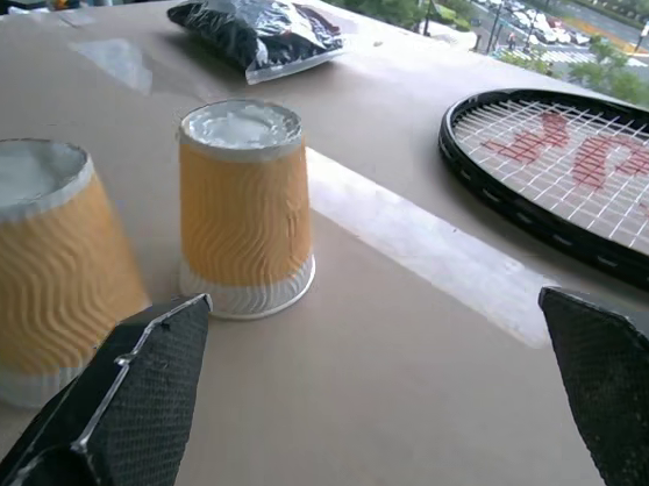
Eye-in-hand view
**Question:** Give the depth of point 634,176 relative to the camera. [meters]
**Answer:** 0.326 m

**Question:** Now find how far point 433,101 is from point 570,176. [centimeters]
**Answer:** 16.1 cm

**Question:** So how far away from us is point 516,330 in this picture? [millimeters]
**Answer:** 219 mm

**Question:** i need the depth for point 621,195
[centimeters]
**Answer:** 30.5 cm

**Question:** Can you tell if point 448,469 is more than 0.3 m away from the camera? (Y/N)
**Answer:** N

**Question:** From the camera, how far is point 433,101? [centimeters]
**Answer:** 43.8 cm

